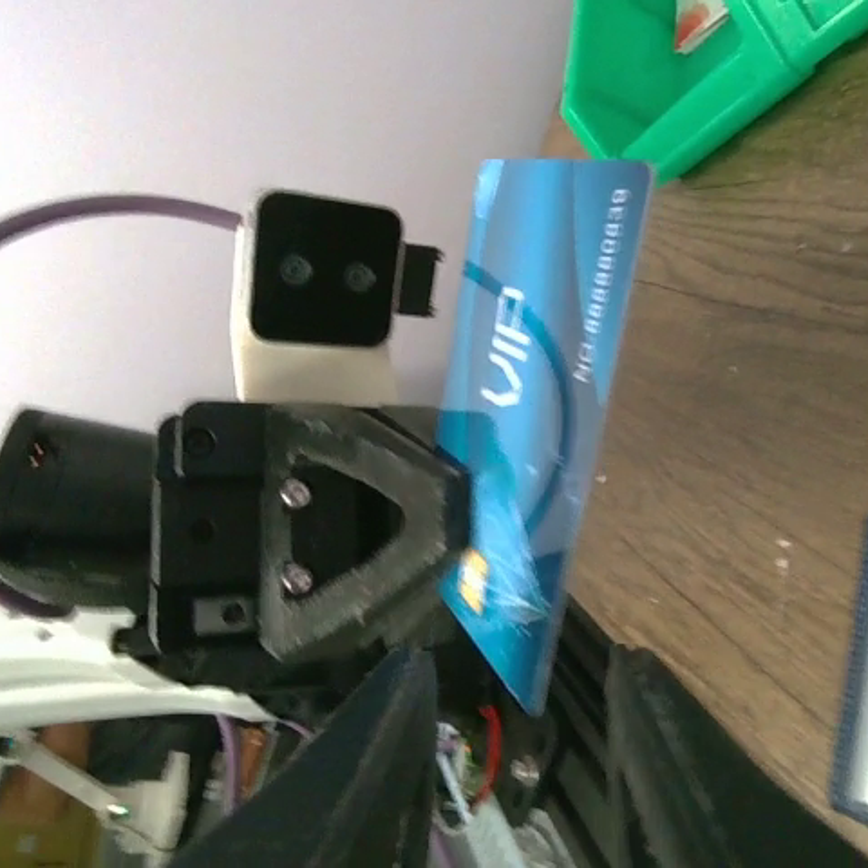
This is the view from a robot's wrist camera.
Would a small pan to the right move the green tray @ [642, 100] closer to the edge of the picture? no
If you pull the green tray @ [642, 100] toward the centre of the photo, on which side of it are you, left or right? left
